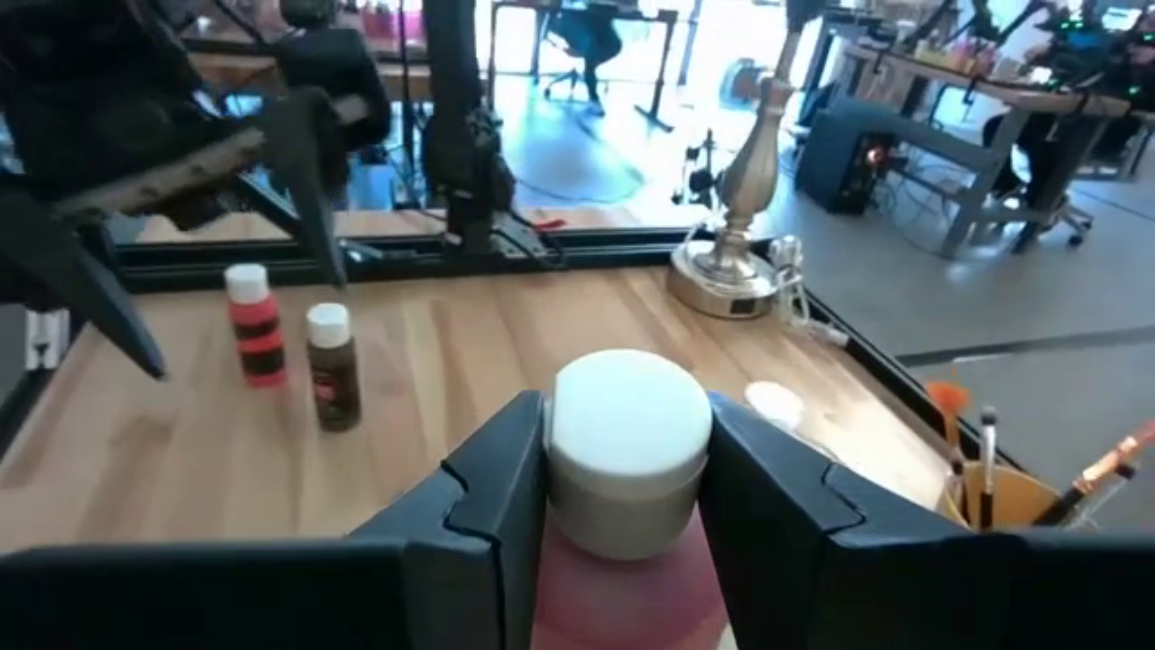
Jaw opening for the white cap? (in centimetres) About 2.3 cm.
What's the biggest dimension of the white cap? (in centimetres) About 3.3 cm.
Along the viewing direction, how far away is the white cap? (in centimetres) About 8.7 cm.
